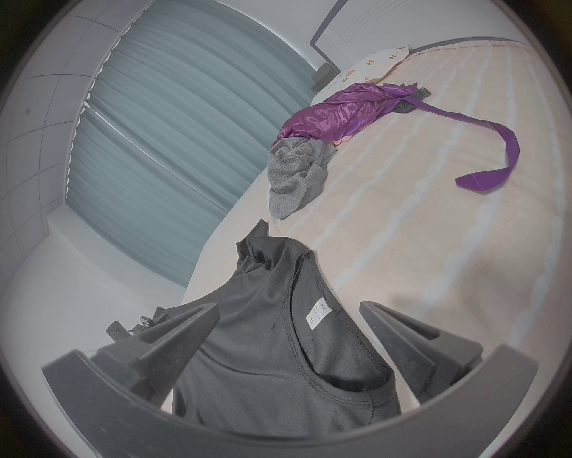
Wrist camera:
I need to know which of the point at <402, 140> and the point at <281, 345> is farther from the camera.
point at <402, 140>

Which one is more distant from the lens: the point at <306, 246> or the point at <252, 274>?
point at <252, 274>

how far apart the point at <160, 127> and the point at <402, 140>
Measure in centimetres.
186.9

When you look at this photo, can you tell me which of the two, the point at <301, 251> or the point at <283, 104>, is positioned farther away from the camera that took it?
point at <283, 104>

